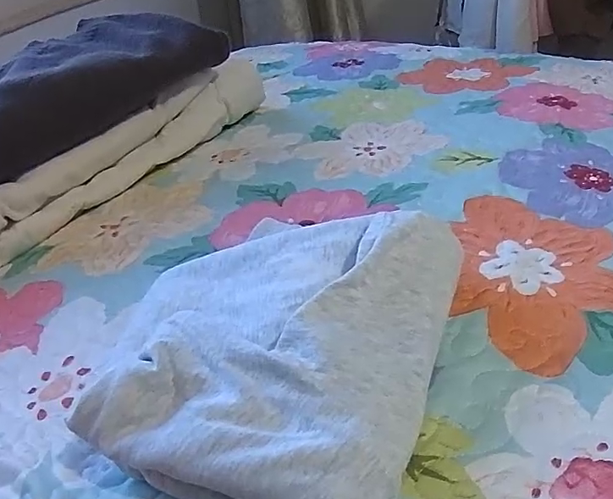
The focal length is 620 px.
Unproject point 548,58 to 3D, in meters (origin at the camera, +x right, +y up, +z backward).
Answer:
(0.354, 0.312, -0.901)

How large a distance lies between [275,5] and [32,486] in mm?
1309

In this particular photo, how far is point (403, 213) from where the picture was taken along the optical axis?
35.1cm

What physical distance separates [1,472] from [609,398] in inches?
13.93

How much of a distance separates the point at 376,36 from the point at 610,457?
1.583 m

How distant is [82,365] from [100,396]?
0.124 m

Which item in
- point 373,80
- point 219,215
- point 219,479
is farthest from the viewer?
point 373,80

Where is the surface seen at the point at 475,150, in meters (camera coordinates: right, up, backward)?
(0.158, 0.099, -0.590)

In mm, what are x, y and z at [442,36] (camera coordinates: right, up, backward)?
(297, 519, -1429)

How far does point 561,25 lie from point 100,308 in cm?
104.7

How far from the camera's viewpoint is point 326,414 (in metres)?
0.270

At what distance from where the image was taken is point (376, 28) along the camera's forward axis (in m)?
1.681

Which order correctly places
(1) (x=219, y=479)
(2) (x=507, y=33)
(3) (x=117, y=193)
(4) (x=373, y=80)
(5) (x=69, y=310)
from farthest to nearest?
(2) (x=507, y=33), (4) (x=373, y=80), (3) (x=117, y=193), (5) (x=69, y=310), (1) (x=219, y=479)

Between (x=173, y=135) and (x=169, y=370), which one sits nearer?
(x=169, y=370)

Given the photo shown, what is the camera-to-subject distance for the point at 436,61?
922 mm

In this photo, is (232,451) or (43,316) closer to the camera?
(232,451)

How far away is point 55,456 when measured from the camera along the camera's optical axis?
0.337 meters

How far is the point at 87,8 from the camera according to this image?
132.6 centimetres

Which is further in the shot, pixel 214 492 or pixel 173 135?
pixel 173 135

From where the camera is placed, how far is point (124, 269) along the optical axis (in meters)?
0.503

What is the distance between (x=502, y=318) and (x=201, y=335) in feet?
0.589

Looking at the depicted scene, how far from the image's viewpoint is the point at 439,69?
0.881m

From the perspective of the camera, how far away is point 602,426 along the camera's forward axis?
0.285 m
